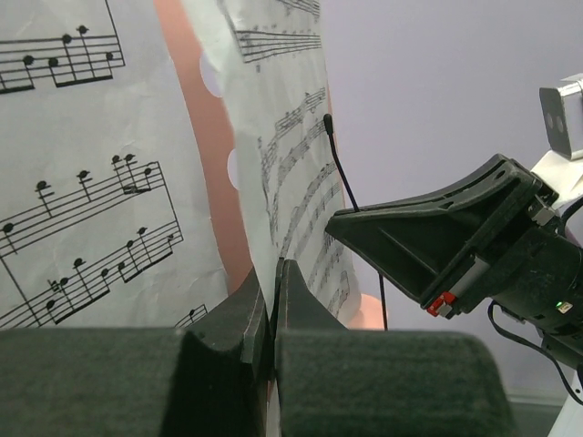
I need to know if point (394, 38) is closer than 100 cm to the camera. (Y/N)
Y
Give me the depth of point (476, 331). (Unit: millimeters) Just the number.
727
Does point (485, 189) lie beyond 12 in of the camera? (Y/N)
N
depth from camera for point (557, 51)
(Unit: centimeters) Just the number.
49.1
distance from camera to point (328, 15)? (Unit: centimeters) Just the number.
52.1
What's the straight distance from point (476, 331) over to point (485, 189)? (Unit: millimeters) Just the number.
635
